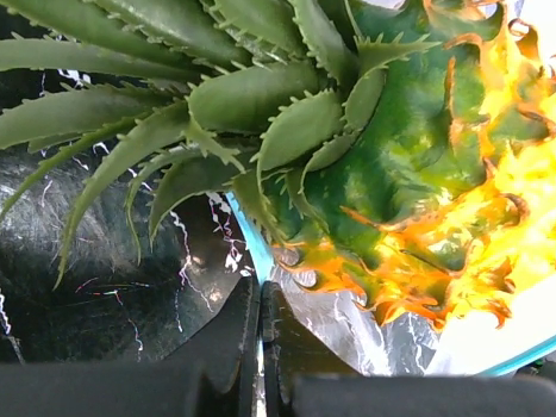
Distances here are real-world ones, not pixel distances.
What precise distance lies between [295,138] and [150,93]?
3.4 cm

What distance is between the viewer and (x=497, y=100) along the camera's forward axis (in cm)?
11.0

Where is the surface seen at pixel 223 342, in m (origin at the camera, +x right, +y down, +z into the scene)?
(-0.011, 0.027, 0.091)

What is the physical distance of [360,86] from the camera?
10.7cm

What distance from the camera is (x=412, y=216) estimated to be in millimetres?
107

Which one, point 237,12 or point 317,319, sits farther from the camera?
point 317,319

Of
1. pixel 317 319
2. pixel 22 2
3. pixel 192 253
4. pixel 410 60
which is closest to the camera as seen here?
pixel 22 2

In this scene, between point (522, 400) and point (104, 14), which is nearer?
point (522, 400)

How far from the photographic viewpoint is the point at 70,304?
0.445 ft

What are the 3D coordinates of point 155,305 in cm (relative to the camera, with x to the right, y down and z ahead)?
(-4.1, 3.3, 15.4)

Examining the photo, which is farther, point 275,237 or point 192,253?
point 192,253

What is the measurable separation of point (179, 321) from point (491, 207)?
106mm

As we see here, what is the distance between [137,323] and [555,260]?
0.126 m

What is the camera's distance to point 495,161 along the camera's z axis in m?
0.108

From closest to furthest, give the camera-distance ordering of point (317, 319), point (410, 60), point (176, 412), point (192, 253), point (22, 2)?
point (176, 412), point (22, 2), point (410, 60), point (192, 253), point (317, 319)

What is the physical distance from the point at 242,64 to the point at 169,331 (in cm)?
9.8

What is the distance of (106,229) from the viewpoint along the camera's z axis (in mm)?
143

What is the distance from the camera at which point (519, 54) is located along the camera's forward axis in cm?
11.7

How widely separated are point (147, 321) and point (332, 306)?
0.297ft

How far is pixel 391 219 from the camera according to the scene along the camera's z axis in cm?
10.8

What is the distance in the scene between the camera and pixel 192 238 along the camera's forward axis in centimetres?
16.3

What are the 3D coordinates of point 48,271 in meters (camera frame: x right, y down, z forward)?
(-0.067, 0.018, 0.132)

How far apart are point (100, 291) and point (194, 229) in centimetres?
3.8
